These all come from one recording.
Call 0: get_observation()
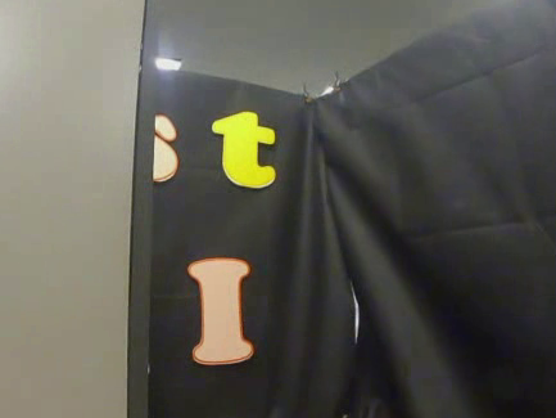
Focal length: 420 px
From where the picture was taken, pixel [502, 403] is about 0.62 m away.
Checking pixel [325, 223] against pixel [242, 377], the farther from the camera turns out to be pixel [325, 223].
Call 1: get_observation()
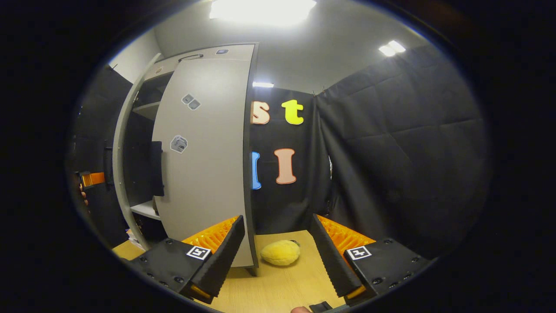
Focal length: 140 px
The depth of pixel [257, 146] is 1.00 m.
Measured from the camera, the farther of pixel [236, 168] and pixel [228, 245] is pixel [236, 168].
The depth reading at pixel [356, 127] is 0.76 m.
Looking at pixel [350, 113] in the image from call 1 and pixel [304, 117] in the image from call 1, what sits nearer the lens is pixel [350, 113] in the image from call 1.
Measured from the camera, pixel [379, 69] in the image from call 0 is 1.09 m away.
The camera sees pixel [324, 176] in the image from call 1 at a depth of 1.03 m.
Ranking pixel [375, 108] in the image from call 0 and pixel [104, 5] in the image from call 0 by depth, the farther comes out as pixel [375, 108] in the image from call 0.
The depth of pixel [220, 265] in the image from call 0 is 1.03 m.
